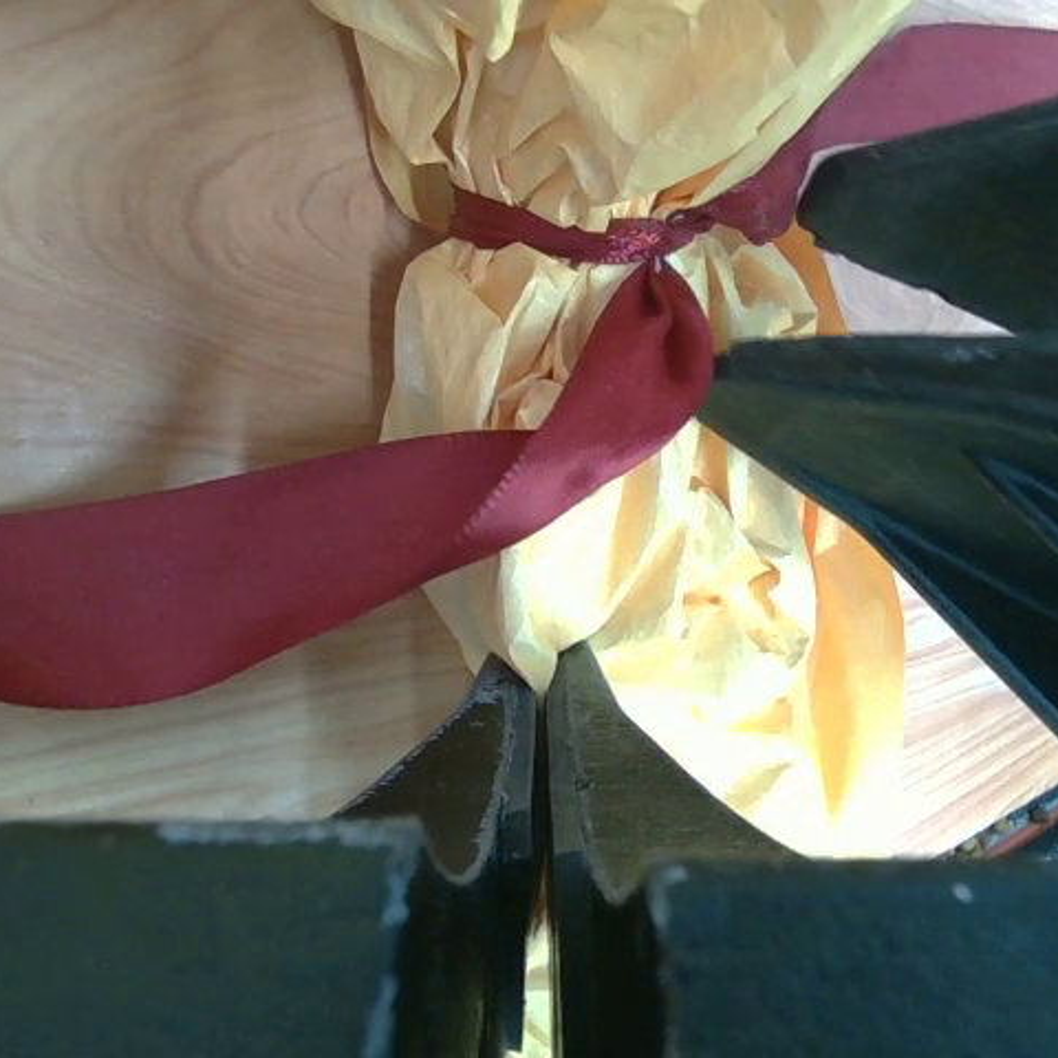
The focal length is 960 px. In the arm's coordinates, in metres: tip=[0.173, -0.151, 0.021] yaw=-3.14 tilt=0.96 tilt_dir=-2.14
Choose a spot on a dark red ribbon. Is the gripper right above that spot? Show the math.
Dark red ribbon: at (95, 605)
Going straight down, the gripper lands at: (471, 626)
Error right in the picture ≈ -0.064 m
Error up in the picture ≈ 0.014 m
Picture right, in the arm's axes = (cos(yaw), sin(yaw)) = (cos(-3.14), sin(-3.14)) = (-1.000, -0.002)
Picture up, in the arm's axes = (-sin(yaw), cos(yaw)) = (0.002, -1.000)
Move = error right × picture right + error up × picture up = -0.064 × (-1.000, -0.002) + 0.014 × (0.002, -1.000) = (0.064, -0.014) m
Goal = tip + move = (0.173, -0.151) + (0.064, -0.014) = (0.237, -0.165) m
Length of the move = √(0.064² + (-0.014)²) = 0.066 m
Lined up (within 0.02 m)? 0.066 ≥ 0.02, so no
